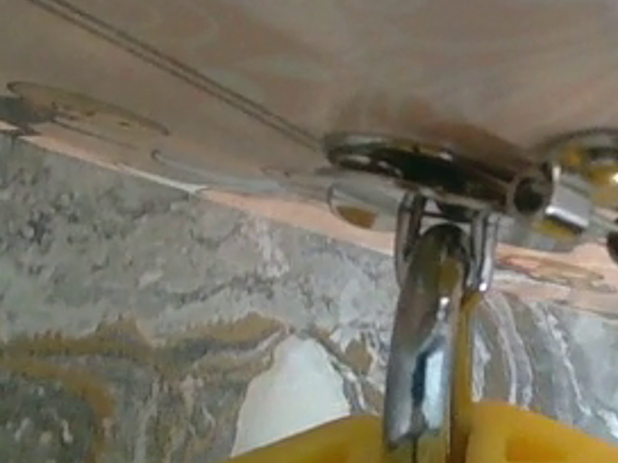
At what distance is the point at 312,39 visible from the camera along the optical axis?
6.1cm

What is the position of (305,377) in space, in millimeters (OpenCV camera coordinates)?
(0, 20, 130)

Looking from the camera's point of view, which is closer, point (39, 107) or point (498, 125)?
point (498, 125)

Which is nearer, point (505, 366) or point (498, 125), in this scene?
point (498, 125)

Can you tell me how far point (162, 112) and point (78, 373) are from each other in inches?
1.52

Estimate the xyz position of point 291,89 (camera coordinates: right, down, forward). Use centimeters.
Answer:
(-0.1, -1.1, 7.1)

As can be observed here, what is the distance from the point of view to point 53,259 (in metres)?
0.11

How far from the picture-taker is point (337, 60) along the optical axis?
0.209 feet

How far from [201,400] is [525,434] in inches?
1.98

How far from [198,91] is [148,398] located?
51 mm

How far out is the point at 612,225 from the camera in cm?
7.7

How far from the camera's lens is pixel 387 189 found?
0.288ft

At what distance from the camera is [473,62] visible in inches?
2.31

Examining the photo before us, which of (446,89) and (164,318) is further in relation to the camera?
(164,318)

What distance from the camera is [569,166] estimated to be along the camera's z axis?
70mm

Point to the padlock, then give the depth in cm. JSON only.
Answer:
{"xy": [430, 302], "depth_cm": 7.9}

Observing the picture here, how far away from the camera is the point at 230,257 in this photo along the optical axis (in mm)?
122
